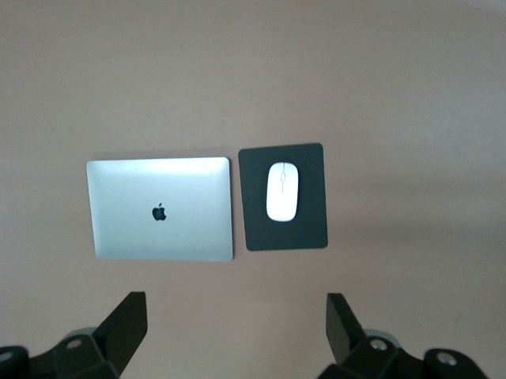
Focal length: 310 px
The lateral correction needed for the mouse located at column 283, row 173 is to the right.
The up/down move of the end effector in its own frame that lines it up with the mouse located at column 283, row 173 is 6.2 centimetres up.
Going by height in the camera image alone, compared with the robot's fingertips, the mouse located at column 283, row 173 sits higher.
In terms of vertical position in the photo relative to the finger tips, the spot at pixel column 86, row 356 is further down.
